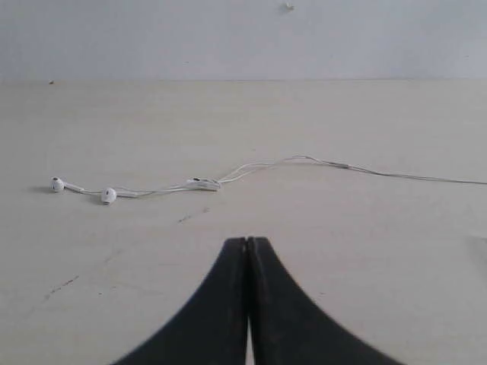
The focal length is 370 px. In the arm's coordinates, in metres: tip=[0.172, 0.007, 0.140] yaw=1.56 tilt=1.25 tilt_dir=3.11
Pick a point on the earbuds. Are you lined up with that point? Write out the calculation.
Earbuds: at (109, 195)
Where the gripper would land if lowered straight down: below the picture
Error right in the picture: about -0.129 m
Error up in the picture: about 0.217 m
Picture right, in the arm's axes = (cos(yaw), sin(yaw)) = (cos(1.56), sin(1.56)) = (0.011, 1.000)
Picture up, in the arm's axes = (-sin(yaw), cos(yaw)) = (-1.000, 0.011)
Move = error right * picture right + error up * picture up = -0.129 * (0.011, 1.000) + 0.217 * (-1.000, 0.011) = (-0.218, -0.127) m
Goal = tip + move = (0.172, 0.007) + (-0.218, -0.127) = (-0.046, -0.120) m
Distance to move = sqrt((-0.218)^2 + (-0.127)^2) = 0.252 m
Lined up (within 0.02 m)? 0.252 >= 0.02, so no
